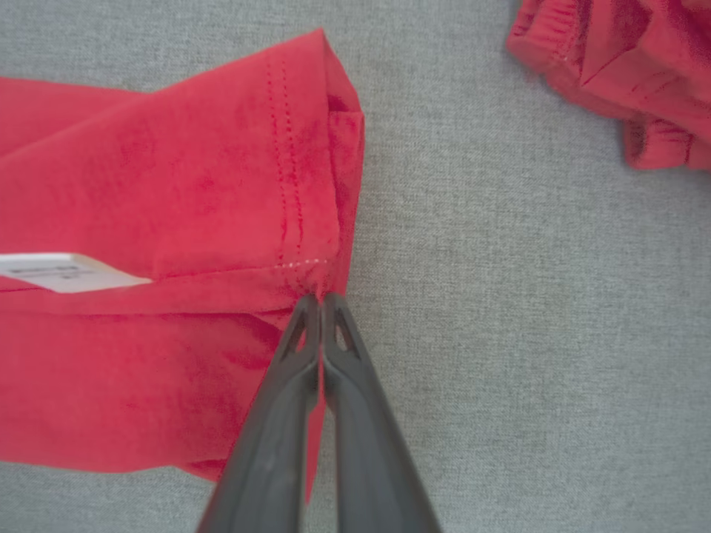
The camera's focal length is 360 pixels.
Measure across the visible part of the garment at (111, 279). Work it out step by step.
True size: about 14.6 cm
Edge pixels: (111, 89), (111, 472)
Apparent size = 472 - 89 = 383 px
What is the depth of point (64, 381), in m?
0.132
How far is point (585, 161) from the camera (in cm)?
14.3
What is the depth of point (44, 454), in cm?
13.4
